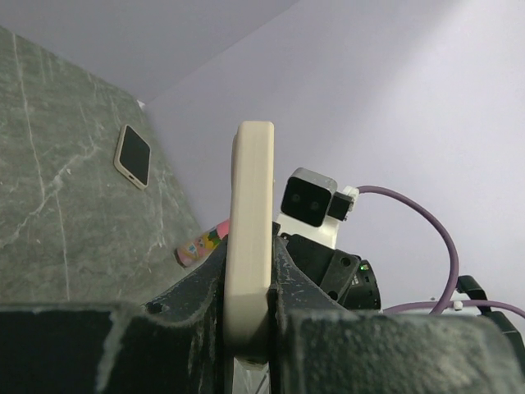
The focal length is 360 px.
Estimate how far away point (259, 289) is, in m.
0.087
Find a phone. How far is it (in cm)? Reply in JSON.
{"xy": [131, 159], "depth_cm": 66.1}
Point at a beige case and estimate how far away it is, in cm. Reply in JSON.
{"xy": [248, 271], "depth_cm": 9.0}
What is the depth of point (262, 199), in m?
0.102
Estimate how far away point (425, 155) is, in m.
0.778
